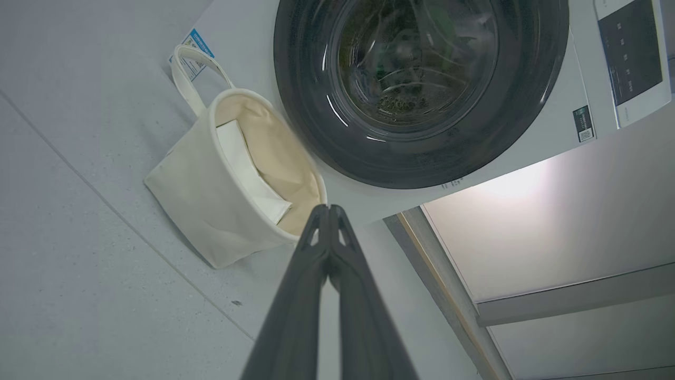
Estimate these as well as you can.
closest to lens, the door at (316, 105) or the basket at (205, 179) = basket
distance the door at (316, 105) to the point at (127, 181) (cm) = 37.8
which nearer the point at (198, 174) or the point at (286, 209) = point at (198, 174)
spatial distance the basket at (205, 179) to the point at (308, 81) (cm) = 26.7
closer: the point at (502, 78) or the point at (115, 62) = point at (502, 78)
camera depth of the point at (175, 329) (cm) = 43.2
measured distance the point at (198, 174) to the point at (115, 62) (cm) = 37.6
